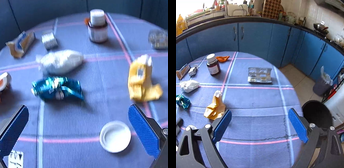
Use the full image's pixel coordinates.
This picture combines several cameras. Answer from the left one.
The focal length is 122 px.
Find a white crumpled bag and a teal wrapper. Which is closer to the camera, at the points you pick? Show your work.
White crumpled bag: pixel (61, 62), depth ≈ 21.2 cm
Teal wrapper: pixel (57, 87), depth ≈ 17.4 cm
Depths: 17.4 < 21.2
Answer: teal wrapper
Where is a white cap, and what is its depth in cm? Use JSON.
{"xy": [97, 17], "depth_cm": 22.7}
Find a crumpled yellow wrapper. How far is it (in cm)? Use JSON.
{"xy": [142, 80], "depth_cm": 17.5}
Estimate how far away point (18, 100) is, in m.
0.195
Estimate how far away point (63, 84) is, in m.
0.178
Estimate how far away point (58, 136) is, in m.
0.152
